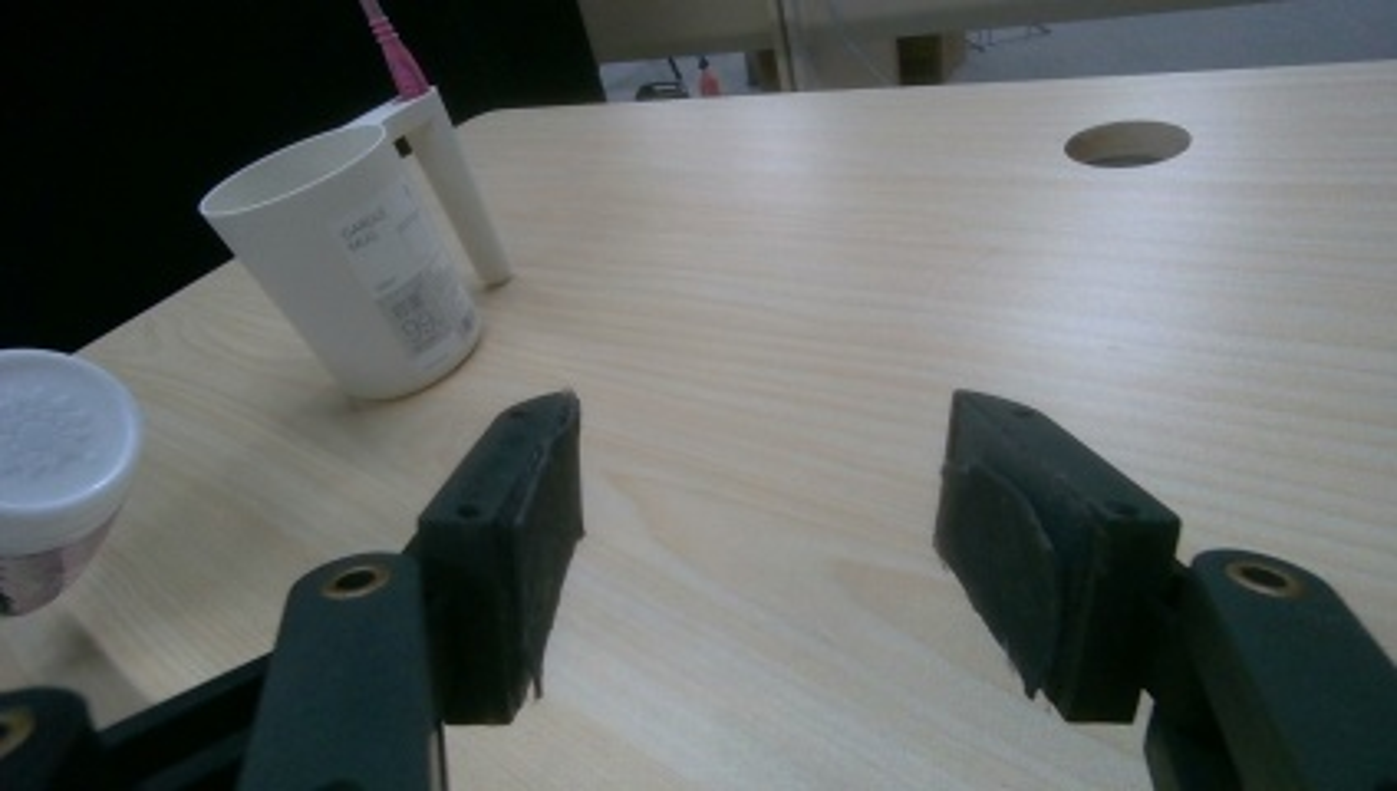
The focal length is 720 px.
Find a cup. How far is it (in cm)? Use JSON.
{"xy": [317, 215], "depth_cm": 25.6}
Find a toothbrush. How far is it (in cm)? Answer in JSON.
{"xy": [410, 80], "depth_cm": 31.4}
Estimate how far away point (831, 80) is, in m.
1.628
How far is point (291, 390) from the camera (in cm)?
34.4
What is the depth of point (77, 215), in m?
0.700
